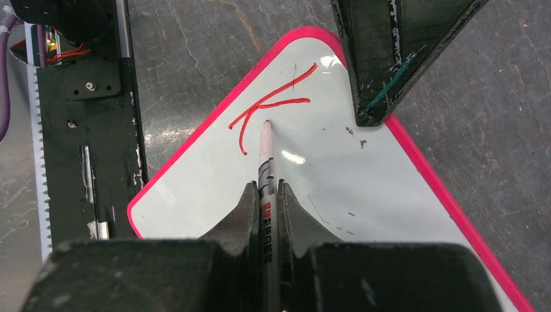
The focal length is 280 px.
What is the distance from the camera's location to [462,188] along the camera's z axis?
14.68 inches

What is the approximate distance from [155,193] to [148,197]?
0.050 feet

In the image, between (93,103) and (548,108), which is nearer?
(93,103)

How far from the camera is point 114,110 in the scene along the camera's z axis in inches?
14.11

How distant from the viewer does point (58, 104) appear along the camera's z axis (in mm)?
354

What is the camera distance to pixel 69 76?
1.154 feet

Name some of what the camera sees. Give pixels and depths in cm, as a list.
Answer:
- marker (265, 153): 16.0 cm

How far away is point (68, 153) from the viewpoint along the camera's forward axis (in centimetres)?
34.9

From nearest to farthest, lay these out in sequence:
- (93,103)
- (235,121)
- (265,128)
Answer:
(265,128), (235,121), (93,103)

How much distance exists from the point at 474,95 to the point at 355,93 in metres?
0.341

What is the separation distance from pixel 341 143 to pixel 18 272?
0.411 m

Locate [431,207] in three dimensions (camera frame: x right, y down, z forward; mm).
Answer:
(86, 28, 152)

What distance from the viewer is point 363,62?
0.134m

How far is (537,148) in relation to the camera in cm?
38.3

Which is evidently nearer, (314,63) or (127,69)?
(314,63)

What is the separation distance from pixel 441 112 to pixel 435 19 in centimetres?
31.4

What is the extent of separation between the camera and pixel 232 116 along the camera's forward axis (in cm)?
20.1

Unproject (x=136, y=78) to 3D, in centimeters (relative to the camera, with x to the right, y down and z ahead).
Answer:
(-18.2, -10.4, 36.9)
